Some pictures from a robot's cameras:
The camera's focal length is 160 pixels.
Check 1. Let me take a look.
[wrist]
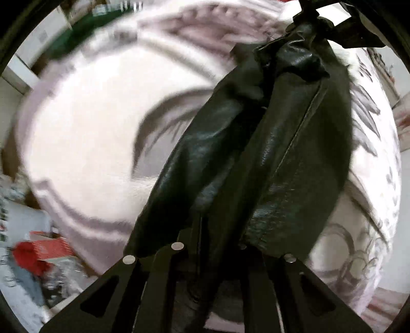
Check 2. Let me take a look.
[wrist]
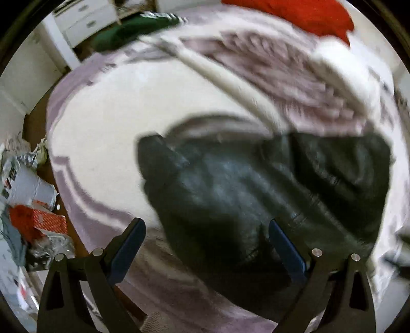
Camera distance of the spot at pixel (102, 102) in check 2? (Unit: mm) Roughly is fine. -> Roughly 310 mm.
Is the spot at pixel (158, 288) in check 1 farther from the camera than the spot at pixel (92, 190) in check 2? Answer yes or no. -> No.
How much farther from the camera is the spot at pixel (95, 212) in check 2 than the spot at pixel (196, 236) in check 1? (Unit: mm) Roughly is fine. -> 136 mm.
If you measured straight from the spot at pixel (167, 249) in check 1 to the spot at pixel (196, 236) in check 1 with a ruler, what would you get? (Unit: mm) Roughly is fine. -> Roughly 22 mm.
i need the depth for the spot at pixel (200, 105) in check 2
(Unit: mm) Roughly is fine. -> Roughly 284 mm.
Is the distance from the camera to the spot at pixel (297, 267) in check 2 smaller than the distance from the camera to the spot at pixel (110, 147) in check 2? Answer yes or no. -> Yes.
